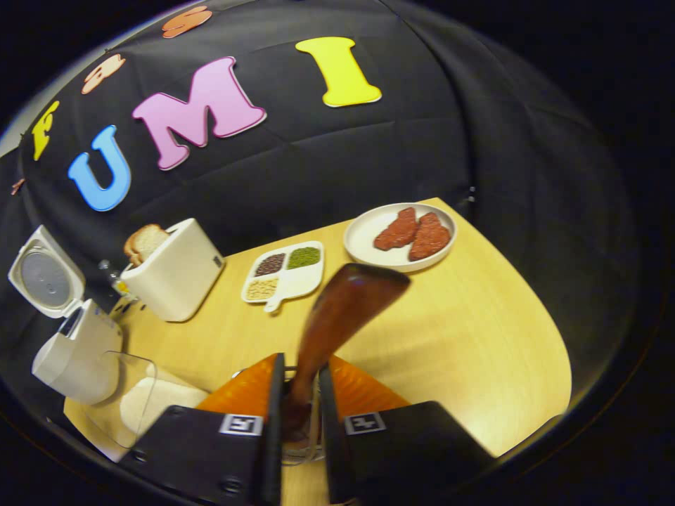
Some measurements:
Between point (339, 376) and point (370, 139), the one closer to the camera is point (339, 376).
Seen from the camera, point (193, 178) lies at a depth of 509 mm.
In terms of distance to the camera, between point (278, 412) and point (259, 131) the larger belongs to point (259, 131).
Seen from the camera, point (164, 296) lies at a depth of 334 mm.
